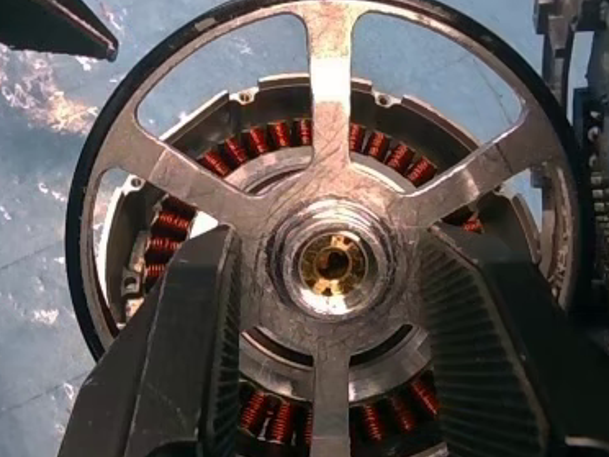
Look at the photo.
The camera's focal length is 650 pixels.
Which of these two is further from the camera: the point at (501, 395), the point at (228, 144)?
The point at (228, 144)
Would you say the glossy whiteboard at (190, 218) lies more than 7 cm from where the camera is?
No glossy whiteboard in this image
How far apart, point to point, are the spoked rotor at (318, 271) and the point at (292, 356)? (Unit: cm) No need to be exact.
Roughly 2 cm
